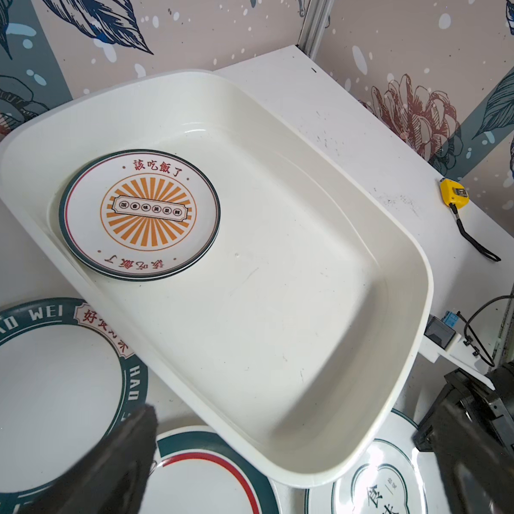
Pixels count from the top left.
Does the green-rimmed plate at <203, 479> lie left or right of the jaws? left
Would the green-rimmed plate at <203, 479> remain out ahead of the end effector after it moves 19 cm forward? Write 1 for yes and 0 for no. 0
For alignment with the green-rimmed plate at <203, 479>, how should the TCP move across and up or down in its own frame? 8.8 cm left, then 22.5 cm down
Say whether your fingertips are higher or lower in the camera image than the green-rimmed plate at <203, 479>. higher
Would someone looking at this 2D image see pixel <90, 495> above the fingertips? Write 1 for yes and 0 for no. 0
